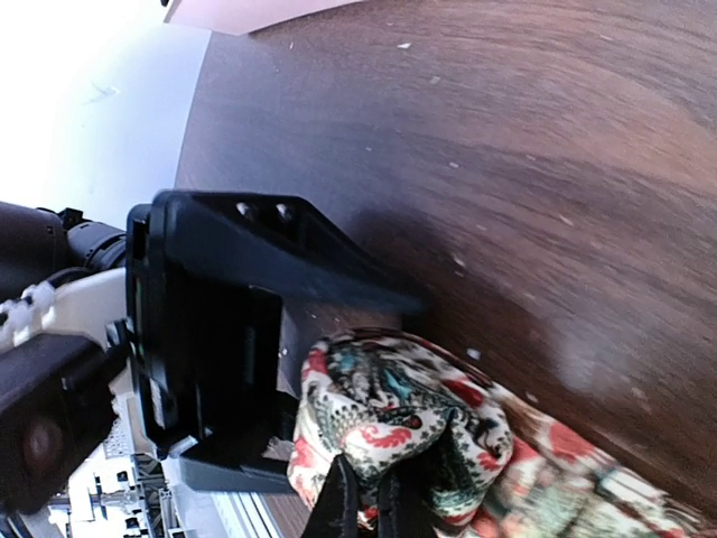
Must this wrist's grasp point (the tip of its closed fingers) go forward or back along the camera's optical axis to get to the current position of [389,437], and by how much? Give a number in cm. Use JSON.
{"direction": "back", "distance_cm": 1.8}

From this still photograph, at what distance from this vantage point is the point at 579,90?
0.261 feet

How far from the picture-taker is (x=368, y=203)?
147 mm

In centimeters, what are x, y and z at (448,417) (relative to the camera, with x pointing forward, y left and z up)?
(8.1, -1.9, -3.5)

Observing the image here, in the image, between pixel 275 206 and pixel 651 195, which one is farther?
pixel 275 206

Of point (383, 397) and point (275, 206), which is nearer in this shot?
point (383, 397)

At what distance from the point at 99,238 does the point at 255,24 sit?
0.641 feet

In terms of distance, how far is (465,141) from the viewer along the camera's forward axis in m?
0.110

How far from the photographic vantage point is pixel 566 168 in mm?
84

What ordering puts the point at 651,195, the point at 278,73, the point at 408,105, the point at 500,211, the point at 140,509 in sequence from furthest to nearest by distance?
the point at 140,509 → the point at 278,73 → the point at 408,105 → the point at 500,211 → the point at 651,195

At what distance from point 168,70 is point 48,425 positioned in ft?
1.956

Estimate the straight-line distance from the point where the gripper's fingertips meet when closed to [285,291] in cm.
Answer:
5.4

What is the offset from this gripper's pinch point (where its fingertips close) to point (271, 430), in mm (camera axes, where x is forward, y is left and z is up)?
(60, 42, -17)

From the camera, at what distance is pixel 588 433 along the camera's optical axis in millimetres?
75

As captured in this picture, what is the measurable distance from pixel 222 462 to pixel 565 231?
5.33 inches

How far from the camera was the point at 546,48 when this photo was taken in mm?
86

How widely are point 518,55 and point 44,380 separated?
15.8cm

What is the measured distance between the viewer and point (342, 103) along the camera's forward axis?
6.53 inches

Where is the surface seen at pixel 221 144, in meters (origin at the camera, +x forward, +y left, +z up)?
(0.328, 0.134, 0.115)

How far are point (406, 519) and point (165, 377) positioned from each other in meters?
0.094

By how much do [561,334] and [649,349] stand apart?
0.023 metres

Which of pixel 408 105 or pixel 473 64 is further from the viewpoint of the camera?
pixel 408 105

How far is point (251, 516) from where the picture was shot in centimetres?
24.5

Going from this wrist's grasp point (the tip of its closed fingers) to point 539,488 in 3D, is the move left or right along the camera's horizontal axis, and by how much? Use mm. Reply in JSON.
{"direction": "right", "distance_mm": 40}

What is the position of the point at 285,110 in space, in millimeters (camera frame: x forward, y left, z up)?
(216, 48, 95)

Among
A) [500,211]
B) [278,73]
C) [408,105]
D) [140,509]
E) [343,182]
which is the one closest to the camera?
[500,211]

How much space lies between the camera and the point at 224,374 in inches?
5.63
